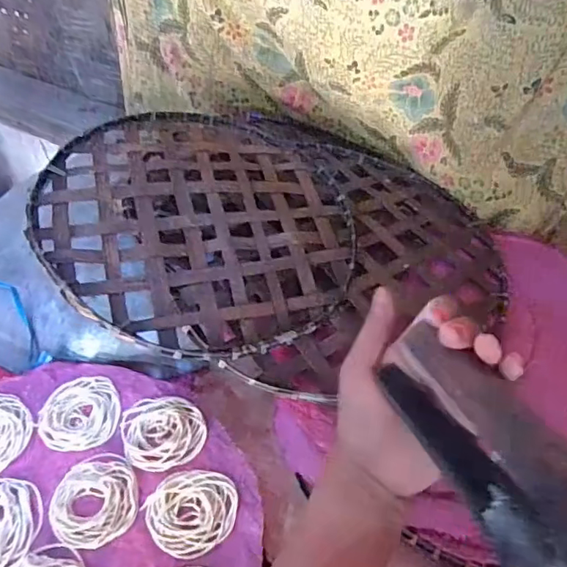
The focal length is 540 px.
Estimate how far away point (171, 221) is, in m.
0.59
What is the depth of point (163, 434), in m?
0.51
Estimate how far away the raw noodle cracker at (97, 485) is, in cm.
47.1
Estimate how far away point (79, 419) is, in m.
0.51
